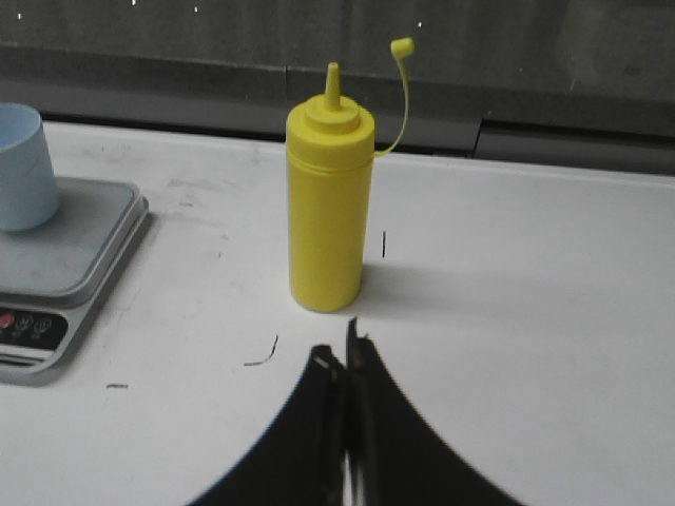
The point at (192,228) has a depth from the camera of 51.4 centimetres.
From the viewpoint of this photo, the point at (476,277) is 48.0 centimetres away.
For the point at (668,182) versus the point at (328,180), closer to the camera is the point at (328,180).
